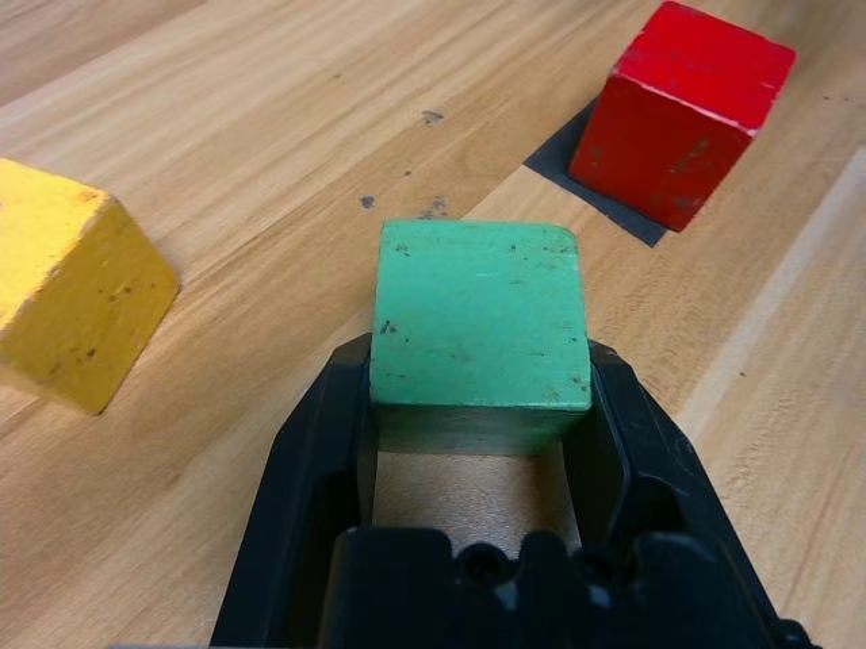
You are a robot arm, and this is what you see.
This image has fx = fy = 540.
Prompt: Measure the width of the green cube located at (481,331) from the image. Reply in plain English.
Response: Something like 0.038 metres.

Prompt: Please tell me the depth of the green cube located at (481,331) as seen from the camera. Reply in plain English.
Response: The camera is 0.094 metres from the green cube located at (481,331).

